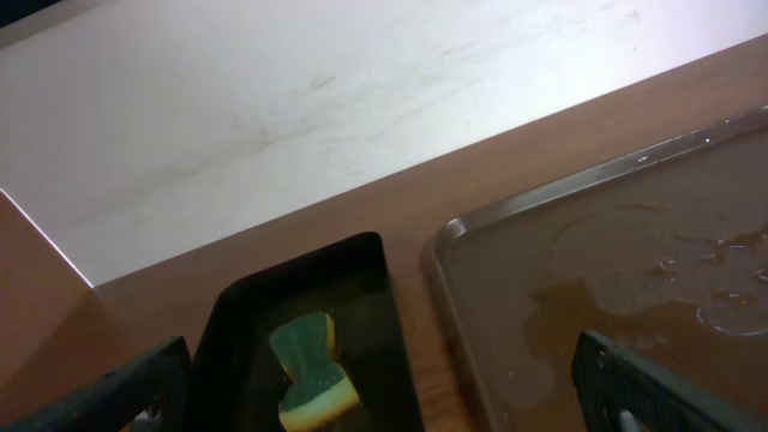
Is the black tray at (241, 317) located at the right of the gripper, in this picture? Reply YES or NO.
NO
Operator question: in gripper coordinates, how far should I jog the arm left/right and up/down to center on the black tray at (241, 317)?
You'd move 15.4 cm to the left and 20.8 cm down.
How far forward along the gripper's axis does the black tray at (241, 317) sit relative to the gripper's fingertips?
The black tray at (241, 317): 25.5 cm.
